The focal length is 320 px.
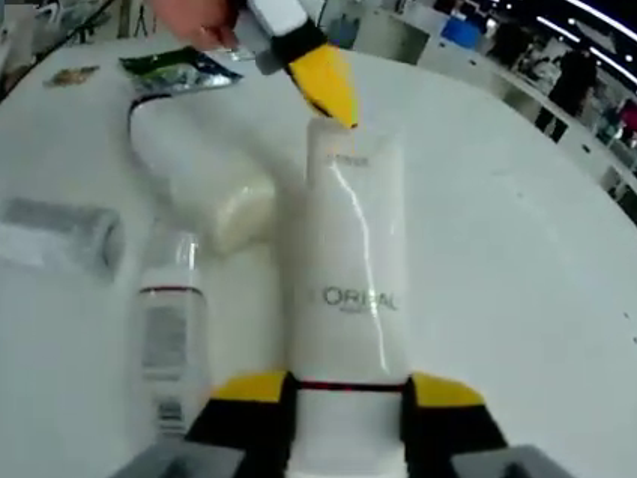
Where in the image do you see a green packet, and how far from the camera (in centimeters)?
[181,68], 31.6 centimeters

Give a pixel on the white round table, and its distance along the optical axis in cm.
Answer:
[568,304], 20.9 cm

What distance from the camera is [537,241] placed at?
0.263 m

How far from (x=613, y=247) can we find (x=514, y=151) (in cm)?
24.3

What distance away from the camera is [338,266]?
0.122m

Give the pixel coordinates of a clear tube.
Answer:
(42,232)

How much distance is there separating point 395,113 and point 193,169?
1.008ft

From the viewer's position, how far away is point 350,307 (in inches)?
4.50

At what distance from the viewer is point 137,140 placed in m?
0.181

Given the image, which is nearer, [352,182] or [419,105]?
[352,182]

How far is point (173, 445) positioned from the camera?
0.058 metres

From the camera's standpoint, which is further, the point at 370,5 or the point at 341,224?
the point at 370,5

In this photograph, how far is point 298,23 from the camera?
124mm

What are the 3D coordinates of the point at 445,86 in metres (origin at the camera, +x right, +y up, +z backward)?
(0.286, 0.352, -0.619)

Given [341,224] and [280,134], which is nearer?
[341,224]

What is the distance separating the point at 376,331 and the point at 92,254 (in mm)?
130

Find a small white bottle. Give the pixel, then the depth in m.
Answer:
[166, 341], 0.122 m

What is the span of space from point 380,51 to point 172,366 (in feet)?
12.807

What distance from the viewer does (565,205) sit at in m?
0.368

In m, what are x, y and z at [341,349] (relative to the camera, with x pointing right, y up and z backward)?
(0.008, -0.039, -0.106)

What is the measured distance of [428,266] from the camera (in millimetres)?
197
